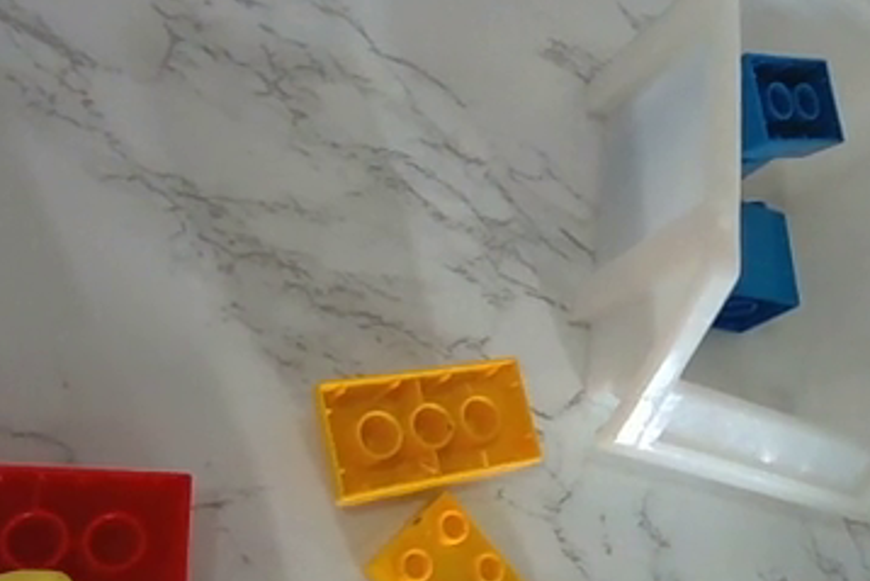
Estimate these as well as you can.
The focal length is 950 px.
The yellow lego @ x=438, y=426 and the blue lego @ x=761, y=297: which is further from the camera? the blue lego
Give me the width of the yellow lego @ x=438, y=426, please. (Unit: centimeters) 3.3 cm
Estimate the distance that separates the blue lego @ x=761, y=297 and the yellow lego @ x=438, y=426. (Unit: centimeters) 13.4 cm
